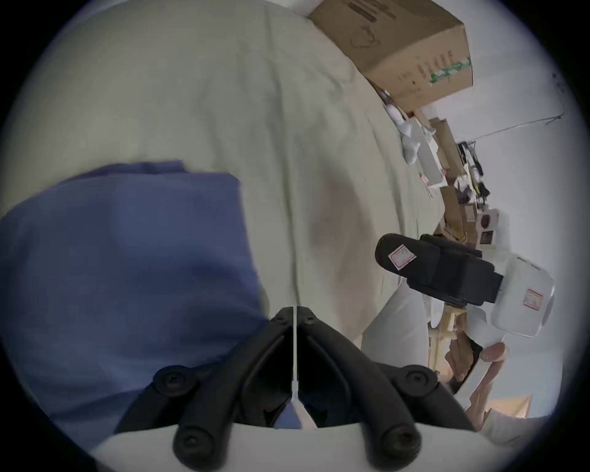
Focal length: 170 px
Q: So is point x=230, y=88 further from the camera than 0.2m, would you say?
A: no
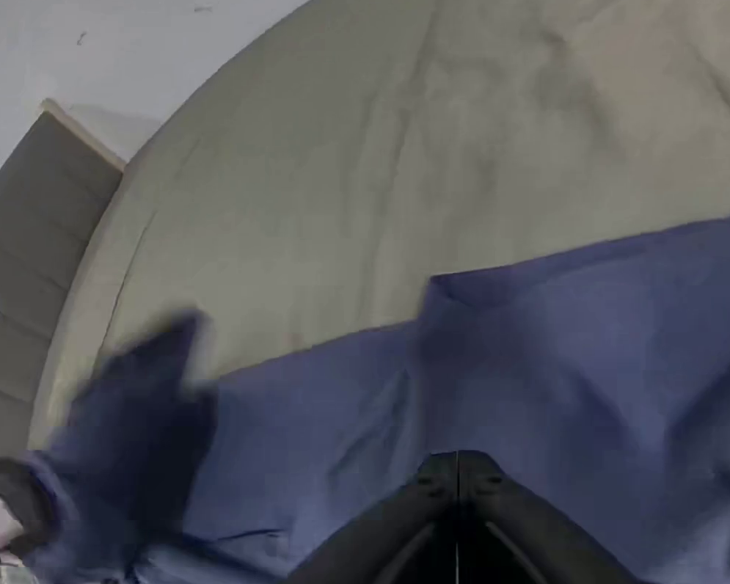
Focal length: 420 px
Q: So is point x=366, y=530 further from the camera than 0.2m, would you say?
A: no
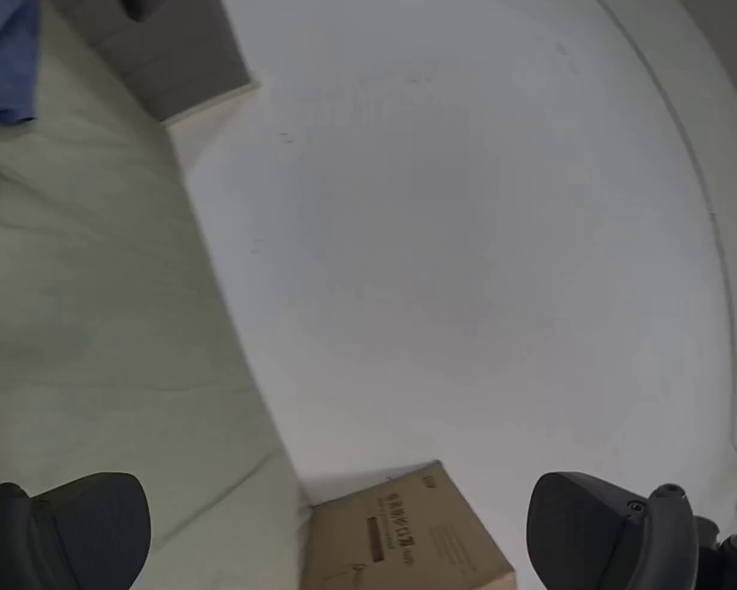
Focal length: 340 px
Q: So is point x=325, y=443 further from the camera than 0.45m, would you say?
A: yes
